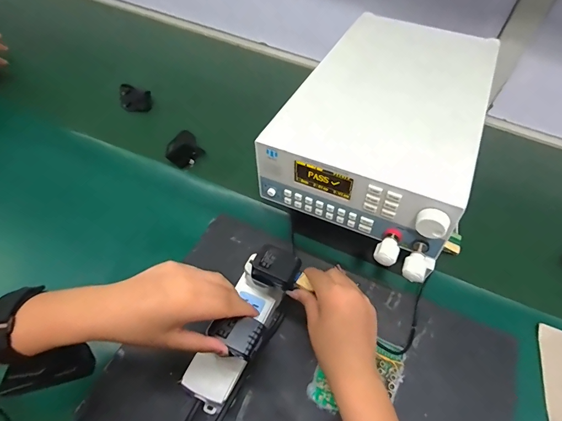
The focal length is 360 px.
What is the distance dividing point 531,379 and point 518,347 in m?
0.038

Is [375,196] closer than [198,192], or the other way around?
[375,196]

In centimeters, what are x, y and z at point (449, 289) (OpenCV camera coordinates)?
(23.0, 10.8, 47.2)

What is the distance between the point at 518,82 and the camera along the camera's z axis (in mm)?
792

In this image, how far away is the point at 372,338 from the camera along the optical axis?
331 millimetres

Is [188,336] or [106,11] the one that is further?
[106,11]

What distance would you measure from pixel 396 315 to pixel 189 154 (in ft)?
1.329

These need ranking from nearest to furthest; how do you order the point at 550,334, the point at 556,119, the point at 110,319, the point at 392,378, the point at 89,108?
the point at 110,319
the point at 392,378
the point at 550,334
the point at 556,119
the point at 89,108

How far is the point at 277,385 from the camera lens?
1.337 feet

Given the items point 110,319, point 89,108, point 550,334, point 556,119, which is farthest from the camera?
point 89,108

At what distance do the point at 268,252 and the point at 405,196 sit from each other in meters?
0.163

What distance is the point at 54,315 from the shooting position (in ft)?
1.008

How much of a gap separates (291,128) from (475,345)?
35.3 centimetres

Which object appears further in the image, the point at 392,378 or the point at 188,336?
the point at 392,378

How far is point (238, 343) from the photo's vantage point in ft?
1.127

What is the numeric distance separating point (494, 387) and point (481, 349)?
43mm

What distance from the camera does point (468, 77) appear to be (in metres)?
0.456

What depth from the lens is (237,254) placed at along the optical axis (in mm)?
509

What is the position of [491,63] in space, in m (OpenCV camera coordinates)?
(0.292, -0.204, 0.475)

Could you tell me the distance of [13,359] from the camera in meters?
0.315

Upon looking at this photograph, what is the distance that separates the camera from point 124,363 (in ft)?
1.369

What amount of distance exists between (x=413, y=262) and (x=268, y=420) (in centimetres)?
23.1

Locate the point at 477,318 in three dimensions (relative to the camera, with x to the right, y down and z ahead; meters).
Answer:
(0.257, 0.142, 0.450)
